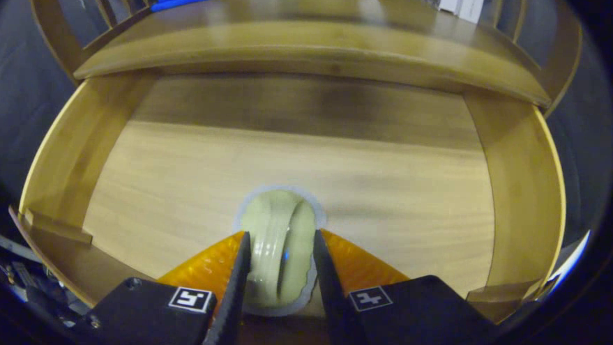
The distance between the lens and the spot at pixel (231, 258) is 11.1 centimeters.
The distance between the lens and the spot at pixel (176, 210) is 19.2 centimeters.
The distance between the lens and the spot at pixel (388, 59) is 12.0 centimeters.
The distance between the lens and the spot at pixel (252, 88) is 26.4 centimeters.
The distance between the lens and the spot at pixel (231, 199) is 20.0 centimeters.
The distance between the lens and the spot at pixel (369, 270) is 9.9 centimeters.
